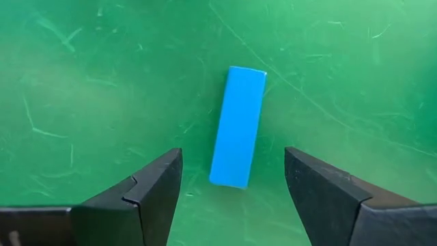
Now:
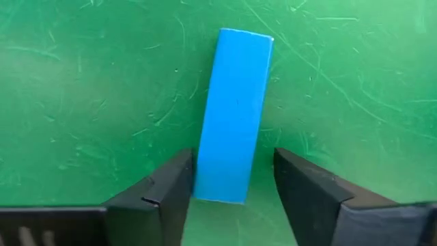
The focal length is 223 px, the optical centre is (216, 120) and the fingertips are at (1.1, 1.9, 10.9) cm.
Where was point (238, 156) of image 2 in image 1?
[242, 154]
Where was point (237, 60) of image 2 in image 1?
[241, 88]
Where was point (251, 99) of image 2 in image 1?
[251, 114]
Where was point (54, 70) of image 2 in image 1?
[118, 95]
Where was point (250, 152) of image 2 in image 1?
[251, 152]
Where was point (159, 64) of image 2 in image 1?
[186, 90]
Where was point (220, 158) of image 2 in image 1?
[230, 155]
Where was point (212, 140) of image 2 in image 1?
[224, 142]
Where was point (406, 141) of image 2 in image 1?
[371, 144]
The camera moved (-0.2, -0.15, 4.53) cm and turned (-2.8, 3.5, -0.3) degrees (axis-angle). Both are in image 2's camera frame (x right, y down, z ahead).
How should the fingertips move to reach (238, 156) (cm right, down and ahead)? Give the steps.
Same point in image 1: (242, 154)
Lens distortion: small
Corrected for the turn = (242, 154) rotated by (2.8, -3.5, 0.3) degrees = (228, 143)
Shift in y = 143 − 156 = -13 px
Pixels from centre = 143 − 120 = 23 px
Depth = (focal length × move down − pixels from centre × move ahead) ÷ shift = (223 × (-0.15) − 23 × 4.53) ÷ (-13) = (-33.45 − 104.19) ÷ (-13) = -137.64 ÷ (-13) = 10.6 cm
Right of the camera = (x − centre x) × depth ÷ focal length = (238 − 216) × 10.6 ÷ 223 = 1.0 cm
Down from the camera = (y − centre y) × depth ÷ focal length = (156 − 120) × 10.6 ÷ 223 = 1.7 cm
From the fingertips = (right, down, depth) − fingertips = (1.0, 1.7, 10.6) − (1.1, 1.9, 10.9) = (-0.1, -0.2, -0.3) cm
Would closing now pinch that exact spot? yes
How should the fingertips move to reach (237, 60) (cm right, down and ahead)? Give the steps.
Same point in image 1: (241, 88)
Lens distortion: small
Corrected for the turn = (241, 88) rotated by (2.8, -3.5, 0.3) degrees = (228, 77)
Shift in y = 77 − 60 = 17 px
Pixels from centre = 77 − 120 = -43 px
Depth = (focal length × move down − pixels from centre × move ahead) ÷ shift = (223 × (-0.15) − (-43) × 4.53) ÷ 17 = (-33.45 − (-194.79)) ÷ 17 = 161.34 ÷ 17 = 9.5 cm
Right of the camera = (x − centre x) × depth ÷ focal length = (237 − 216) × 9.5 ÷ 223 = 0.9 cm
Down from the camera = (y − centre y) × depth ÷ focal length = (60 − 120) × 9.5 ÷ 223 = -2.6 cm
From the fingertips = (right, down, depth) − fingertips = (0.9, -2.6, 9.5) − (1.1, 1.9, 10.9) = (-0.2, -4.5, -1.4) cm
Would closing now pinch that exact spot? no
